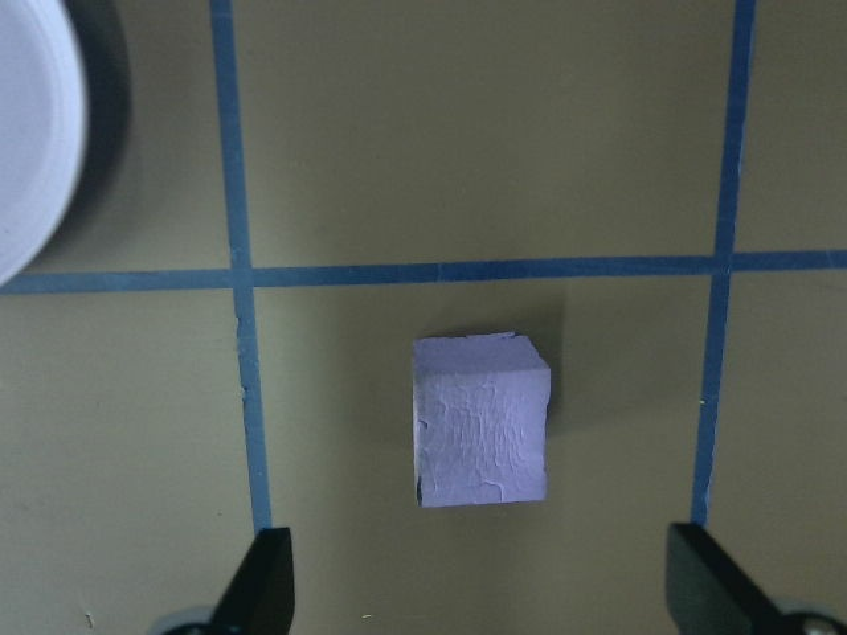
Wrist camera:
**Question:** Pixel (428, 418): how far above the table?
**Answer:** Its height is 6 centimeters.

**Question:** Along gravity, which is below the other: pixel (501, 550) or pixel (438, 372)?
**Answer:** It's pixel (501, 550).

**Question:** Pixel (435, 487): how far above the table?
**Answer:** Its height is 6 centimeters.

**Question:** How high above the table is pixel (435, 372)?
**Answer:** Its height is 5 centimeters.

